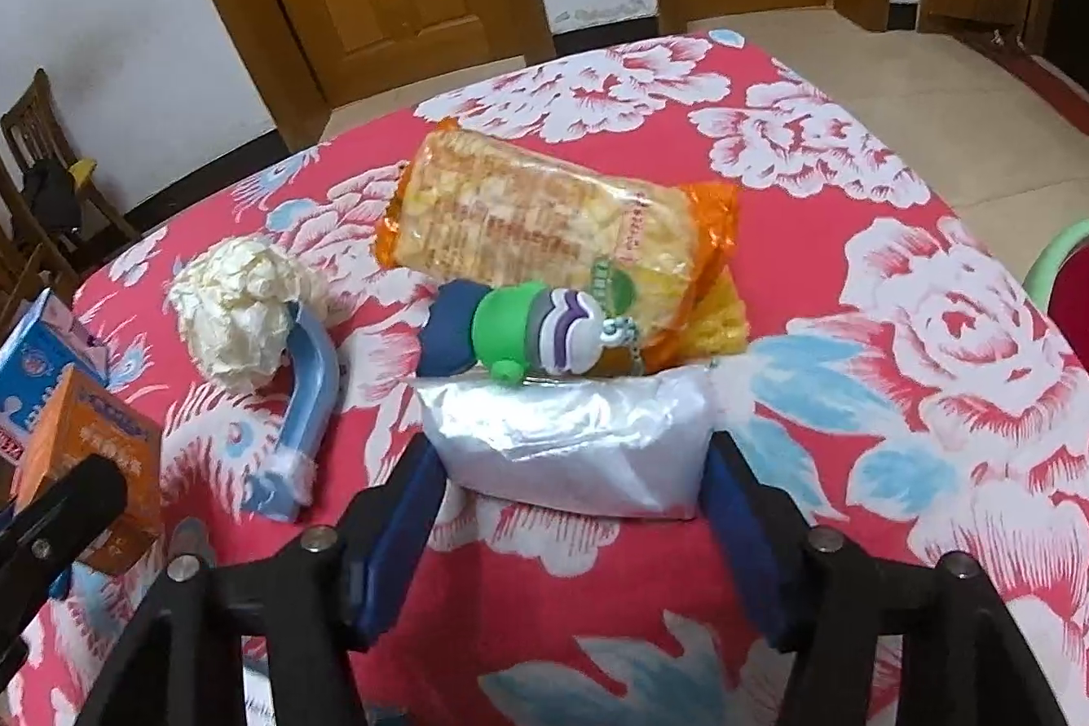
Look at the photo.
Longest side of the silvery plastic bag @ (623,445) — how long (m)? I'd put the silvery plastic bag @ (623,445) at 0.061 m.
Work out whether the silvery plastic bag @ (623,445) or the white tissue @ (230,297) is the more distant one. It would be the white tissue.
